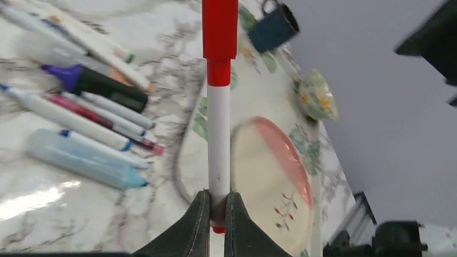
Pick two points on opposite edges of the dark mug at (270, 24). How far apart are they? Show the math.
Real span ≈ 9.3 cm
Opposite edges: (250, 40), (290, 10)
Span in pixels = √((290 - 250)² + (40 - 10)²) = 50 px
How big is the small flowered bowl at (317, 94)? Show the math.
Real span ≈ 9.0 cm
Opposite edges: (306, 78), (323, 119)
Span in pixels = √((323 - 306)² + (119 - 78)²) = 44 px
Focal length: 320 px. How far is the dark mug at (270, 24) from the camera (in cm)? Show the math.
Depth = focal length × real span / span in pixels = 320 × 9.3 / 50 = 59.5 cm
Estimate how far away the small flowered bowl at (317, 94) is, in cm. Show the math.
Depth = focal length × real span / span in pixels = 320 × 9.0 / 44 = 65.5 cm
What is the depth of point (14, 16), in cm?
25.6
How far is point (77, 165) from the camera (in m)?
0.256
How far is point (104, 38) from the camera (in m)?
0.316
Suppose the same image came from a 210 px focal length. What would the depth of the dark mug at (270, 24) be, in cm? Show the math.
Depth = focal length × real span / span in pixels = 210 × 9.3 / 50 = 39.1 cm
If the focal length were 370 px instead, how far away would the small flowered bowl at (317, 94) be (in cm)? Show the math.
Depth = focal length × real span / span in pixels = 370 × 9.0 / 44 = 75.7 cm
